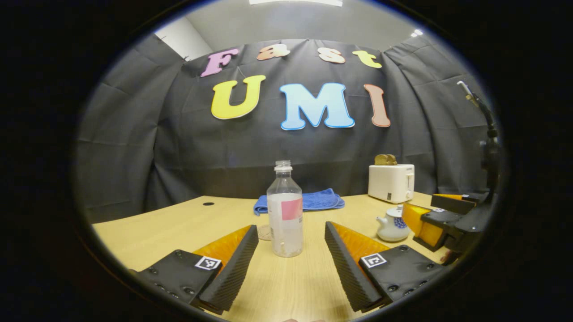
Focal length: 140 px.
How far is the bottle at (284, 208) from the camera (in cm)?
22.6
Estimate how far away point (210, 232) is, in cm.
31.0
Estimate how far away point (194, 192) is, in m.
0.716
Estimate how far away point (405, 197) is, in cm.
37.6
